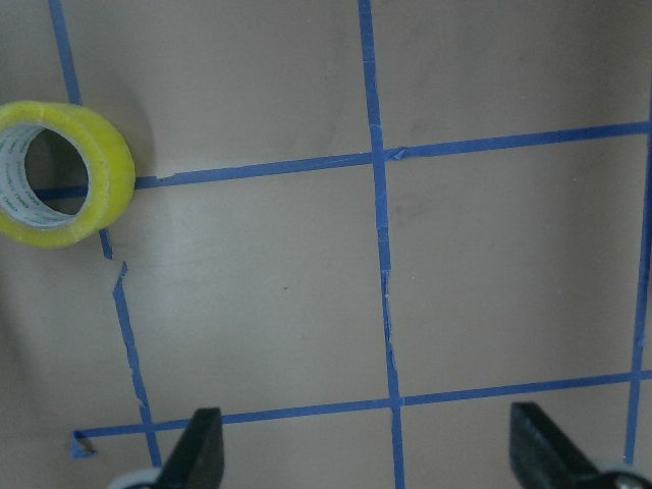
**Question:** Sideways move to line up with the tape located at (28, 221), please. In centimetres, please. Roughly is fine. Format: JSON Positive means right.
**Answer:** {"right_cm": -25}

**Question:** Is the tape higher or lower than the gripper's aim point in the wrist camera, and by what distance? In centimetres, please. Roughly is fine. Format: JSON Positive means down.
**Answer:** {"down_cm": -5}

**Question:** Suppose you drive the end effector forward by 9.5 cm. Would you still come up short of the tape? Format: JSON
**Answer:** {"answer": true}

